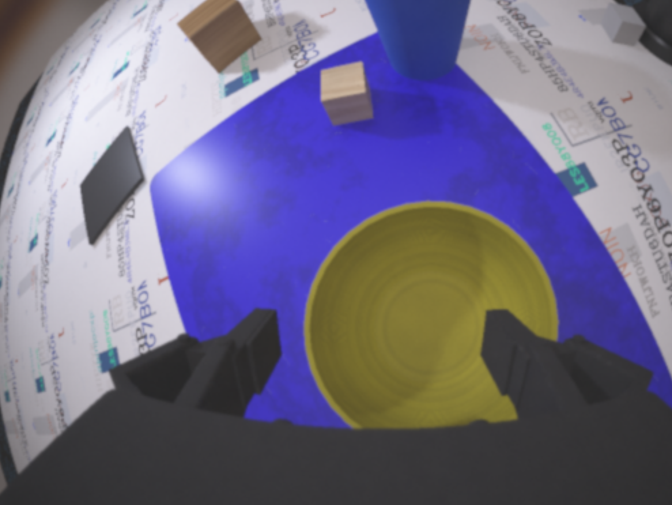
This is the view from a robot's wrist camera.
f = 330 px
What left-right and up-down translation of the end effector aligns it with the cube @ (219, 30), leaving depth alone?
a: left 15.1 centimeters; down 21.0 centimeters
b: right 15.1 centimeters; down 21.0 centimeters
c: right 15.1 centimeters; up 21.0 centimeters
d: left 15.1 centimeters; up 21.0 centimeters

d

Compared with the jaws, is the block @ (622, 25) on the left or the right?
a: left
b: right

b

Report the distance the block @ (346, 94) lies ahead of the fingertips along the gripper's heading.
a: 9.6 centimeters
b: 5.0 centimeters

a

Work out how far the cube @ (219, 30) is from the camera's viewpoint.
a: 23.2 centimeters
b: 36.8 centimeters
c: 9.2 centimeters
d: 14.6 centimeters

a

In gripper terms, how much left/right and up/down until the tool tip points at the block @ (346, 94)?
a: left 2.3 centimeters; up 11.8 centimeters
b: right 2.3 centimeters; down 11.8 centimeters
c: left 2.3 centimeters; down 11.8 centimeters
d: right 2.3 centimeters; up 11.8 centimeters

a

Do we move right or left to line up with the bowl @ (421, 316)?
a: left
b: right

b

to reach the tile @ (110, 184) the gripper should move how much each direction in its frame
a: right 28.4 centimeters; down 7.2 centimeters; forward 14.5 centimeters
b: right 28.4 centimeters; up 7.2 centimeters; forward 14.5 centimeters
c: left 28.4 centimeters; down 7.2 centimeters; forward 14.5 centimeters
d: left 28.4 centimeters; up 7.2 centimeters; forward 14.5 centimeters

d

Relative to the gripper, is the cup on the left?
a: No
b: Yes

a

